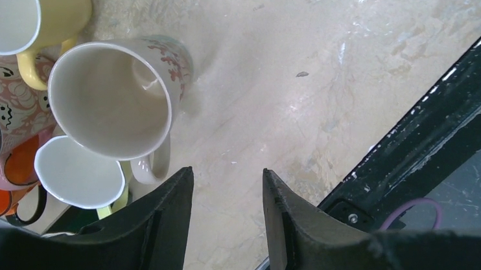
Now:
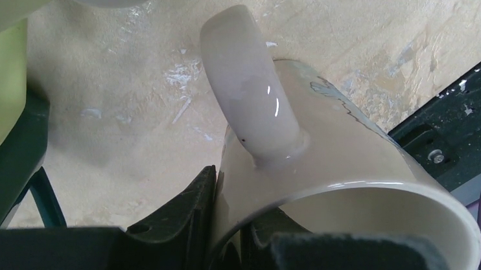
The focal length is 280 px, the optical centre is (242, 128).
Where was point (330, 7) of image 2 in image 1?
[260, 144]
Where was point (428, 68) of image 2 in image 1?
[328, 167]
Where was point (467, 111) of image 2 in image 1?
[366, 189]
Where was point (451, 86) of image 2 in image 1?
[348, 175]
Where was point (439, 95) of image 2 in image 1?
[342, 181]
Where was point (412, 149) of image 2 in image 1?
[334, 214]
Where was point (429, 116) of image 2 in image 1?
[341, 193]
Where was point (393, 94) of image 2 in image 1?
[312, 182]
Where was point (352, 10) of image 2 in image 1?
[272, 144]
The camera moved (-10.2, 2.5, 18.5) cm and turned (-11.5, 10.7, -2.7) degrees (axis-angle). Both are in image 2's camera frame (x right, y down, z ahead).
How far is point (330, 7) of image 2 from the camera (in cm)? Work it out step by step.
Match in image 1: (260, 144)
Lens distortion: small
Without the rotation = (260, 144) rotated by (11.5, -10.7, 2.7) degrees = (208, 87)
Shift in x = 208 − 330 = -122 px
Pixels from centre = 208 − 242 = -34 px
Depth = (focal length × move right − pixels from centre × move ahead) ÷ shift = (280 × (-10.2) − (-34) × 18.5) ÷ (-122) = (-2856 − (-629)) ÷ (-122) = -2227 ÷ (-122) = 18.3 cm
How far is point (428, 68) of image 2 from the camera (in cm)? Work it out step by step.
Match in image 1: (328, 167)
Lens distortion: small
Without the rotation = (328, 167) rotated by (11.5, -10.7, 2.7) degrees = (272, 113)
Shift in x = 272 − 428 = -156 px
Pixels from centre = 272 − 242 = 30 px
Depth = (focal length × move right − pixels from centre × move ahead) ÷ shift = (280 × (-10.2) − 30 × 18.5) ÷ (-156) = (-2856 − 555) ÷ (-156) = -3411 ÷ (-156) = 21.9 cm
